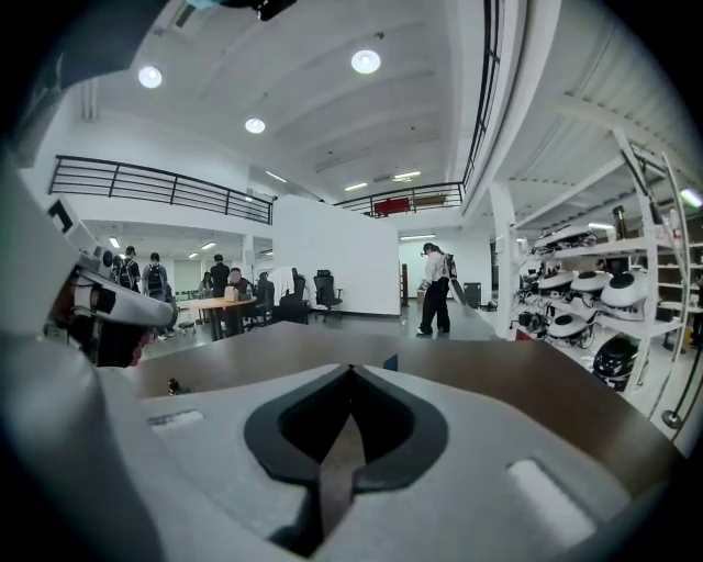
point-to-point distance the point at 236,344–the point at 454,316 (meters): 4.0
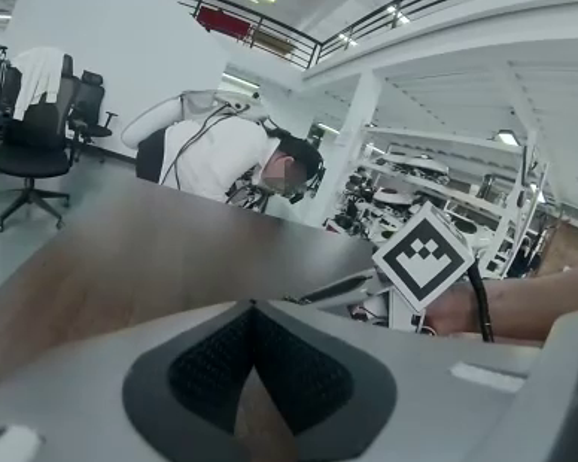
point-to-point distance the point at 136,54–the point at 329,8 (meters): 5.2
